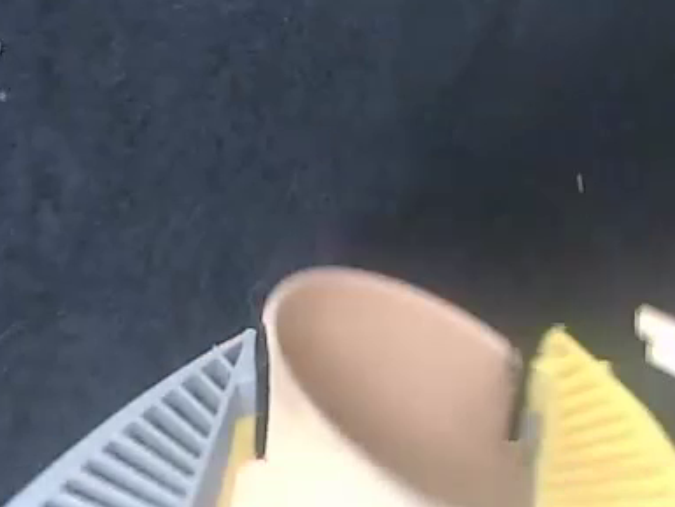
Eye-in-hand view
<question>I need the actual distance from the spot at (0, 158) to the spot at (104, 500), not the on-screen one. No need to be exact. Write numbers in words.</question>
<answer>Ten centimetres</answer>
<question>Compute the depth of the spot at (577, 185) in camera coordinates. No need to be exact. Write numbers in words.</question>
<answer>Seventeen centimetres</answer>
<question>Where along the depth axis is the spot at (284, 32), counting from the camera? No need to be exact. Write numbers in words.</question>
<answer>Sixteen centimetres</answer>
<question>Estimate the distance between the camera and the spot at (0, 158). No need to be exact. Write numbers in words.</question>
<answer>Seventeen centimetres</answer>
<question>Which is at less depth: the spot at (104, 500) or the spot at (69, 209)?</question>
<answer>The spot at (104, 500)</answer>
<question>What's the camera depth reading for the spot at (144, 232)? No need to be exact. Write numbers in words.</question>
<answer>Eighteen centimetres</answer>
